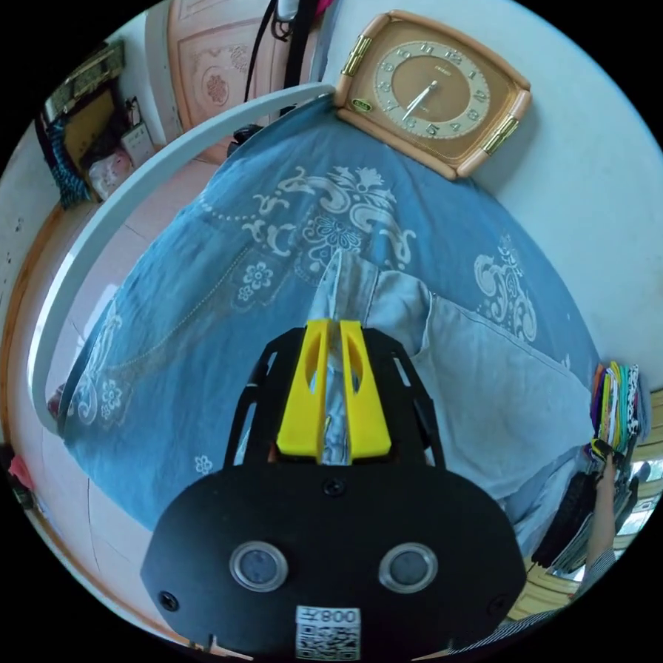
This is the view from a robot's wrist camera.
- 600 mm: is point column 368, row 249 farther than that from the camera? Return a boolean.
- False
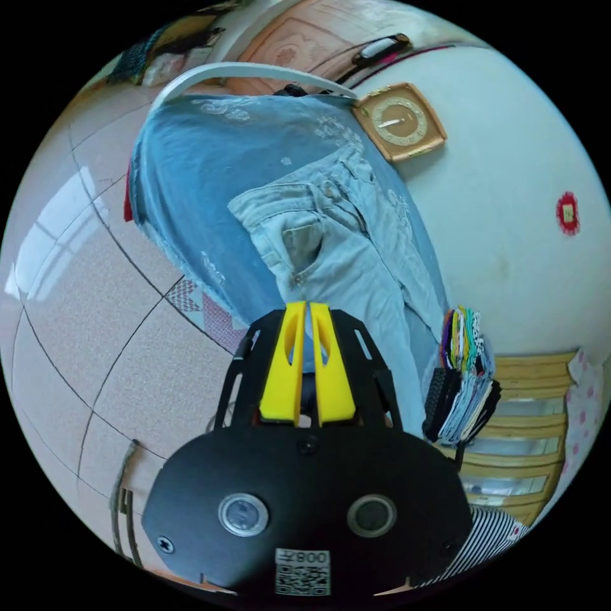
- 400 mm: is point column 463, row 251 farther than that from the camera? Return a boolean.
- True
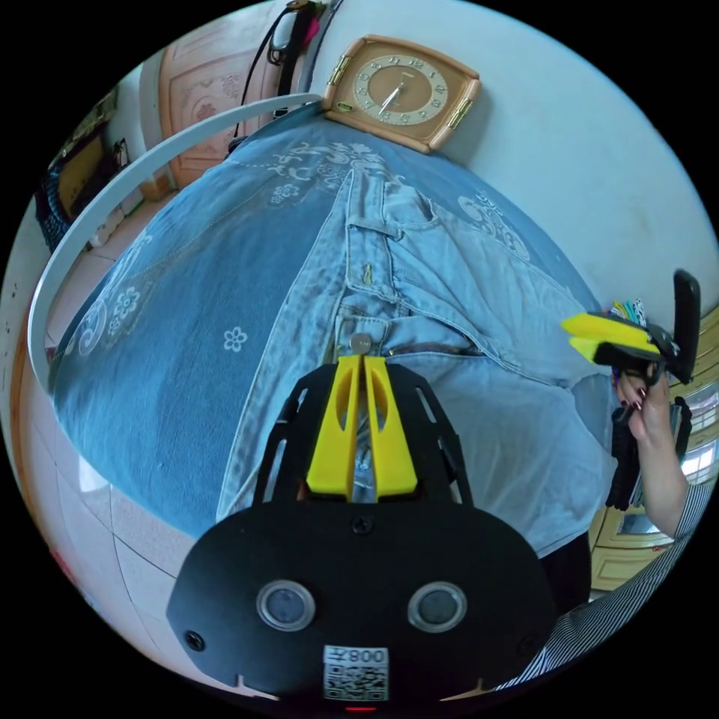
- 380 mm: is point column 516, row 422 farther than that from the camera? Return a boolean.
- False
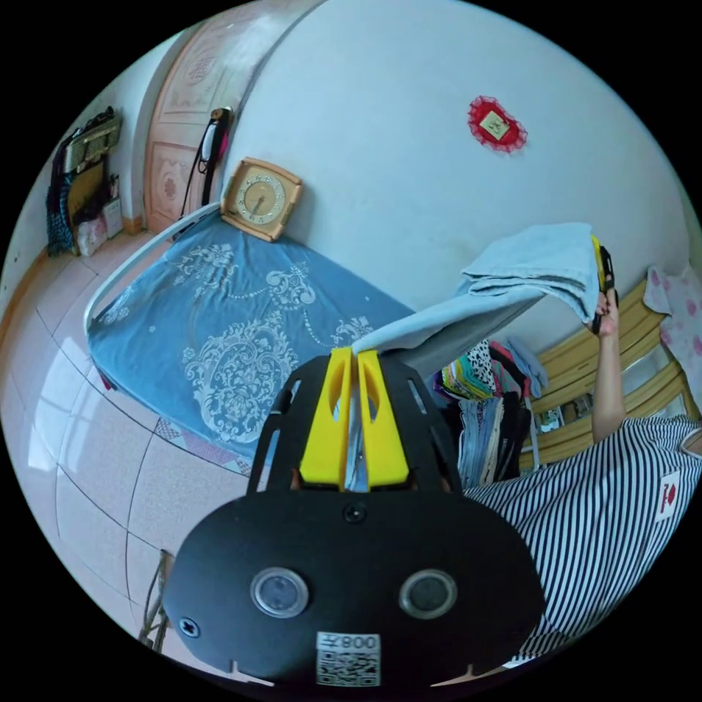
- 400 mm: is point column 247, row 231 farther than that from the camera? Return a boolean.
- True
